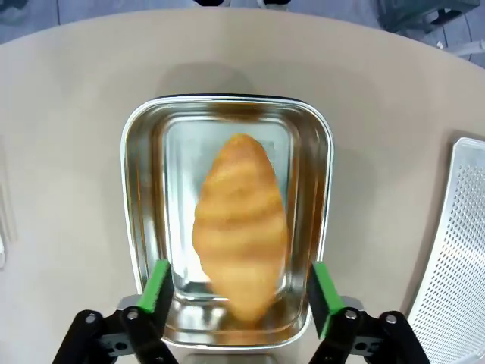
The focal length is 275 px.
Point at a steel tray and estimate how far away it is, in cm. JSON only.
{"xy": [145, 228], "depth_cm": 18.7}
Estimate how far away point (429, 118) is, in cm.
20.6
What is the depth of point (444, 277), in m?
0.256
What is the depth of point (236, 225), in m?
0.174
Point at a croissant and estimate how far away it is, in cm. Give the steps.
Location: (241, 223)
Edge pixels: (192, 241), (286, 218)
Apparent size = √((286 - 192)² + (241 - 218)²) = 97 px
Actual size ≈ 6.6 cm
Distance from the camera = focal length × actual size / apparent size = 275 × 6.6 / 97 = 18.7 cm
